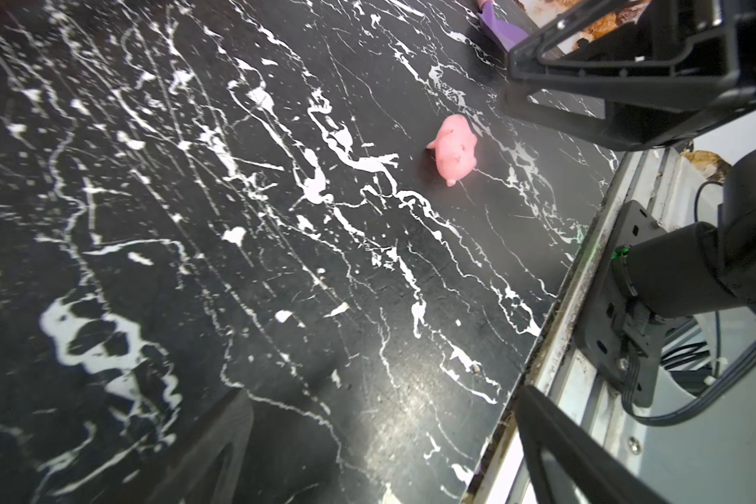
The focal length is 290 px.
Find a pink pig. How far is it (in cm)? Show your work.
Location: (453, 145)
Edge pixels: (441, 125), (467, 173)
Size in the image = √((467 - 441)² + (173 - 125)²) = 55 px
True size ≈ 4.1 cm
Distance from the camera = focal length · true size / size in the image = 290 · 4.1 / 55 = 21.6 cm
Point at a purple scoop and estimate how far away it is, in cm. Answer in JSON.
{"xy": [508, 34], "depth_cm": 35.2}
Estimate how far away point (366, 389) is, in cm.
16.1
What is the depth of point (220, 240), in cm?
16.2
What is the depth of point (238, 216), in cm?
17.1
